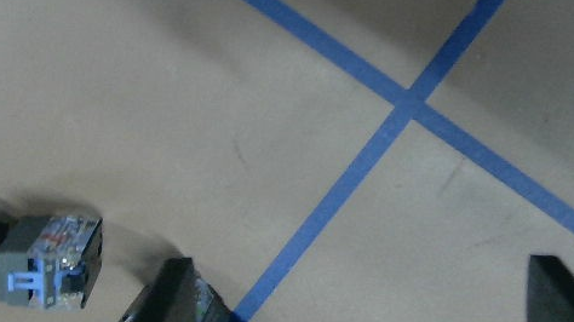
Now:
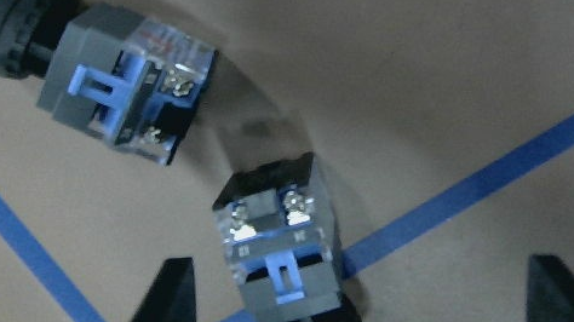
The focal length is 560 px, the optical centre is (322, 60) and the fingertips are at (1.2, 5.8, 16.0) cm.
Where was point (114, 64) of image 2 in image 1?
[27, 266]
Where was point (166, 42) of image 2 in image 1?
[59, 236]
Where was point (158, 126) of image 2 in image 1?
[65, 291]
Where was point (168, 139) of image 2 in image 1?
[78, 294]
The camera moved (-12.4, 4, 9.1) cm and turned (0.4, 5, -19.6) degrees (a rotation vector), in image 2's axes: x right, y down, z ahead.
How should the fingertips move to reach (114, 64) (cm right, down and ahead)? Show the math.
Match in image 1: (27, 266)
Lens distortion: small
Without the rotation = (27, 266) rotated by (-0.4, -5, 19.6) degrees = (-96, 156)
Parallax in x = -96 - 114 = -210 px
Pixels from centre = -96 - 322 = -418 px
Depth = (focal length * move right - pixels from centre * move ahead) / parallax = (560 * (-12.4) - (-418) * 9.1) / (-210) = (-6944 - (-3803.8)) / (-210) = -3140.2 / (-210) = 15.0 cm
Right of the camera = (x - centre x) * depth / focal length = (114 - 322) * 15.0 / 560 = -5.6 cm
Down from the camera = (y - centre y) * depth / focal length = (64 - 60) * 15.0 / 560 = 0.1 cm
From the fingertips = (right, down, depth) - fingertips = (-5.6, 0.1, 15.0) - (1.2, 5.8, 16.0) = (-6.8, -5.7, -1.0) cm
Between the fingers? no
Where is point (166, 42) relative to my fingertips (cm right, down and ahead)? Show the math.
Match in image 1: (59, 236)
Lens distortion: small
Without the rotation = (59, 236) rotated by (-0.4, -5, 19.6) degrees = (-51, 137)
Parallax in x = -51 - 166 = -217 px
Pixels from centre = -51 - 322 = -373 px
Depth = (focal length * move right - pixels from centre * move ahead) / parallax = (560 * (-12.4) - (-373) * 9.1) / (-217) = (-6944 - (-3394.3)) / (-217) = -3549.7 / (-217) = 16.4 cm
Right of the camera = (x - centre x) * depth / focal length = (166 - 322) * 16.4 / 560 = -4.6 cm
Down from the camera = (y - centre y) * depth / focal length = (42 - 60) * 16.4 / 560 = -0.5 cm
From the fingertips = (right, down, depth) - fingertips = (-4.6, -0.5, 16.4) - (1.2, 5.8, 16.0) = (-5.8, -6.3, 0.4) cm
Between the fingers? no
